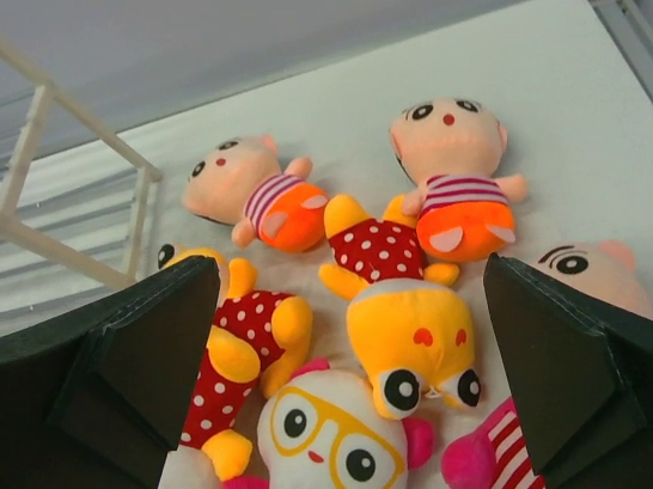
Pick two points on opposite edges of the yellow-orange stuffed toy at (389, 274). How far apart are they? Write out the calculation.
Physical size ~ 18.0 cm
Edge pixels: (360, 205), (441, 396)
Size in the image = sqrt((441 - 360)**2 + (396 - 205)**2) = 207 px
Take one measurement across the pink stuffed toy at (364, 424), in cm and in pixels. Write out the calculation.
Physical size ~ 13.5 cm
Edge pixels: (258, 424), (429, 424)
Size in the image = 429 - 258 = 171 px
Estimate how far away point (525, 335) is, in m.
0.116
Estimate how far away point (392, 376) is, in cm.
34.7
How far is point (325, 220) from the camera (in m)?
0.444
